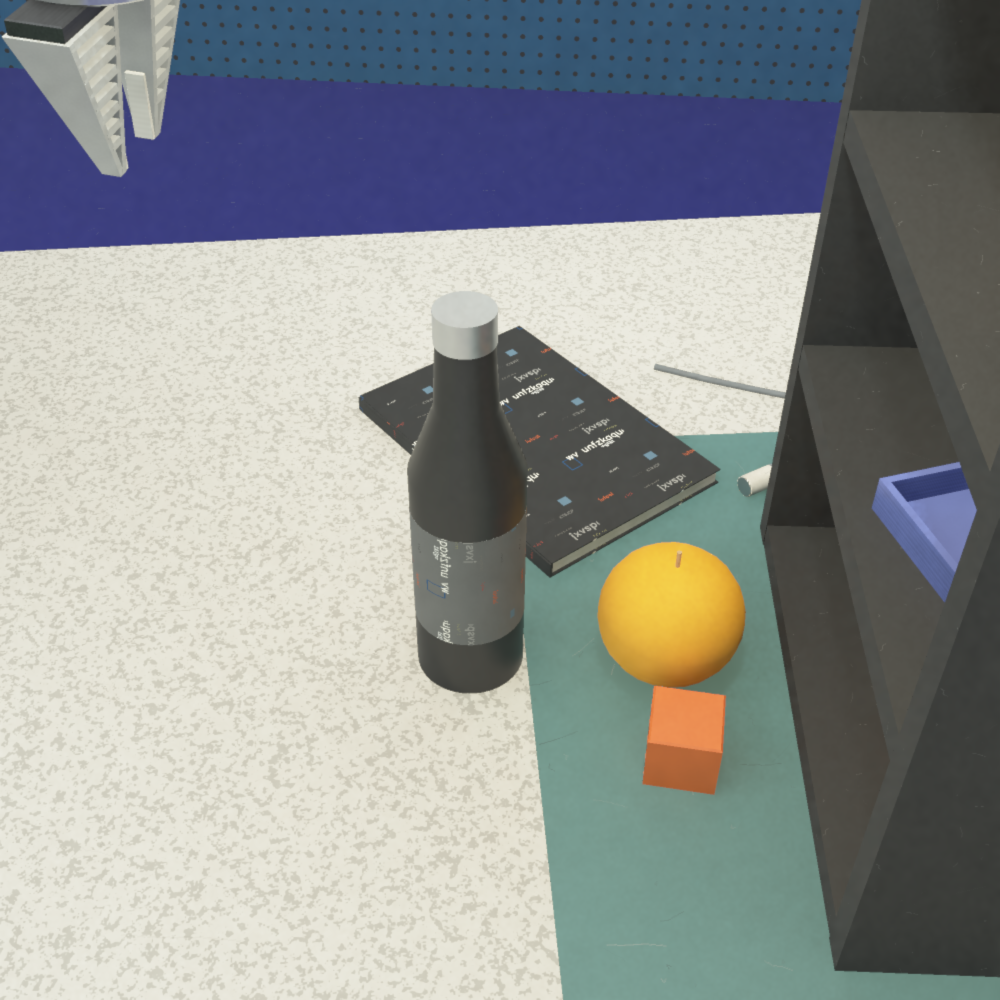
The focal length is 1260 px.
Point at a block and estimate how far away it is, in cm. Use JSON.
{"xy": [684, 740], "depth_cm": 62.5}
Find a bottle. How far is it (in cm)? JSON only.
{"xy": [468, 509], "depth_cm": 60.3}
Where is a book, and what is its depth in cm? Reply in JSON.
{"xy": [566, 449], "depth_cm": 83.3}
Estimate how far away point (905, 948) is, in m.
0.558
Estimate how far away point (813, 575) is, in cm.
74.0
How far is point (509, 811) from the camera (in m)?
0.637
